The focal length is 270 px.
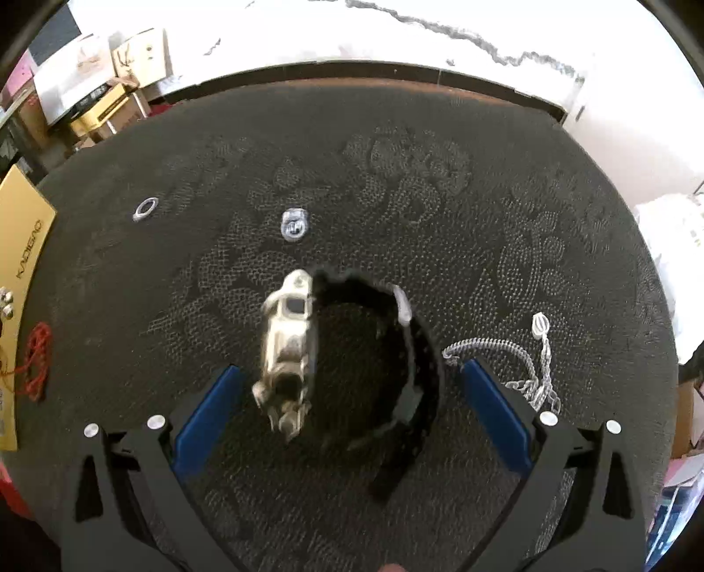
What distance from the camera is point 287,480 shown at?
9.1 centimetres

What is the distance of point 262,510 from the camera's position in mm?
84

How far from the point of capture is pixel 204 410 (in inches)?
2.94

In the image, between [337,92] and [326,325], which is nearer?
[326,325]

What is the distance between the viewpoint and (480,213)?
147 mm

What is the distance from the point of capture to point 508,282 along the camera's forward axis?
0.420ft

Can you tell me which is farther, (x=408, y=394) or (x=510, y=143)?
(x=510, y=143)

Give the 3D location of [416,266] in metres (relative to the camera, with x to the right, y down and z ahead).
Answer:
(0.031, -0.011, 0.132)

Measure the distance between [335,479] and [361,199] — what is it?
0.143 m

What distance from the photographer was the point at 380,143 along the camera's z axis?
0.562 feet

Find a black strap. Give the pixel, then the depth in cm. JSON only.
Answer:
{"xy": [428, 367], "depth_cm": 9.2}

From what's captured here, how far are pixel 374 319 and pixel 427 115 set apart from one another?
18.5cm

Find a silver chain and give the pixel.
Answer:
(528, 360)

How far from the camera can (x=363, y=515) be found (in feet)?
0.279

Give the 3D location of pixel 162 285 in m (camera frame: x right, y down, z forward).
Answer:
(-0.111, -0.001, 0.128)

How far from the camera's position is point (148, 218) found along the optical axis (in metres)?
0.149

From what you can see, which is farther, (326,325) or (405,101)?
(405,101)

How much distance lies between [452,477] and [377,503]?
0.113 ft

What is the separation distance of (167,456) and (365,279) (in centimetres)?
9.0
